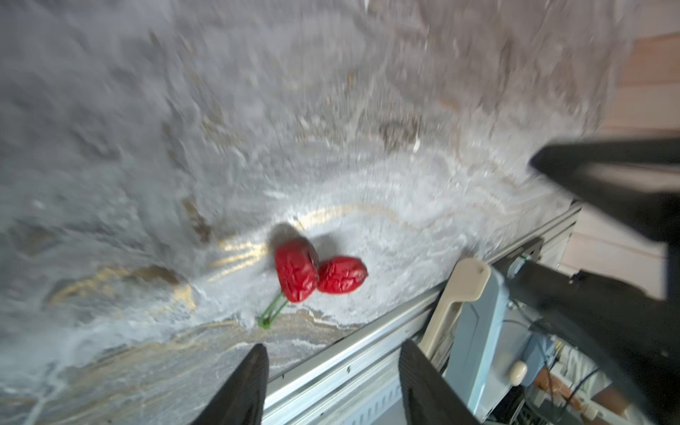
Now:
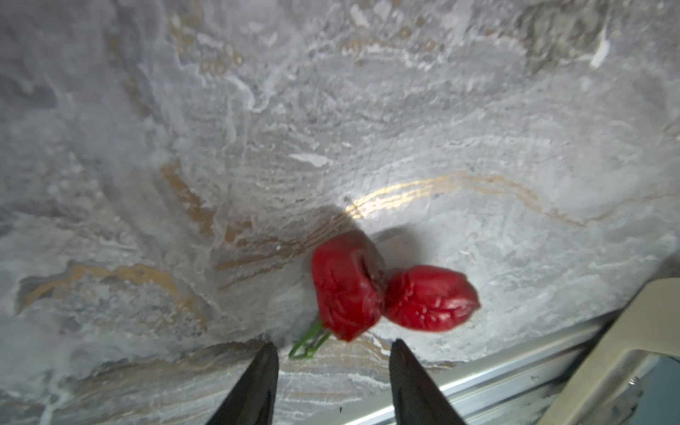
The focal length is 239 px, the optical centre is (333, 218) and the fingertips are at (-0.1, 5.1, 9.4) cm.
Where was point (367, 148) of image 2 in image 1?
[307, 188]
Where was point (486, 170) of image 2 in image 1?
[370, 201]
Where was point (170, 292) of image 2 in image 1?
[172, 285]
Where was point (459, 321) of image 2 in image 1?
[359, 284]
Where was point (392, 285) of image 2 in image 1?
[322, 268]
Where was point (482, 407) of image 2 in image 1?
[378, 358]
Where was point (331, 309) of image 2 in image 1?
[289, 283]
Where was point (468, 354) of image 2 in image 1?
[367, 317]
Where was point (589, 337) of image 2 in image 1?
[433, 300]
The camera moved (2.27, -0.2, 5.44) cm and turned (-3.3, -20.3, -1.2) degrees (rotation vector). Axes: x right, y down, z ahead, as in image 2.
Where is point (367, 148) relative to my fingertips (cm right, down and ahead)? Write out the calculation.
In image 1: (307, 188)
Lens distortion: small
Corrected for the turn = (307, 188) rotated by (3.3, 20.3, 1.2) degrees = (394, 173)
Parallax in x = 394 - 367 = 27 px
Pixels from centre = 394 - 333 = 61 px
Depth = (focal length × move right - pixels from centre × move ahead) / parallax = (239 × 2.27 - 61 × 5.44) / 27 = (542.53 - 331.84) / 27 = 210.69 / 27 = 7.8 cm
Right of the camera = (x - centre x) × depth / focal length = (367 - 333) × 7.8 / 239 = 1.1 cm
Down from the camera = (y - centre y) × depth / focal length = (148 - 218) × 7.8 / 239 = -2.3 cm
Offset = (right, down, depth) - fingertips = (1.1, -2.3, 7.8) - (-0.1, 5.1, 9.4) = (1.2, -7.4, -1.6) cm
Is that point where the fingertips would close? no
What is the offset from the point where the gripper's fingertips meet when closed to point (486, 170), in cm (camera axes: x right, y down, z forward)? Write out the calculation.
In image 1: (370, 201)
Lens distortion: small
Corrected for the turn = (370, 201) rotated by (3.3, 20.3, 1.2) degrees = (467, 186)
Parallax in x = 467 - 486 = -19 px
Pixels from centre = 467 - 333 = 134 px
Depth = (focal length × move right - pixels from centre × move ahead) / parallax = (239 × 2.27 - 134 × 5.44) / (-19) = (542.53 - 728.96) / (-19) = -186.43 / (-19) = 9.8 cm
Right of the camera = (x - centre x) × depth / focal length = (486 - 333) × 9.8 / 239 = 6.3 cm
Down from the camera = (y - centre y) × depth / focal length = (170 - 218) × 9.8 / 239 = -2.0 cm
Offset = (right, down, depth) - fingertips = (6.3, -2.0, 9.8) - (-0.1, 5.1, 9.4) = (6.4, -7.1, 0.4) cm
Is that point where the fingertips would close? no
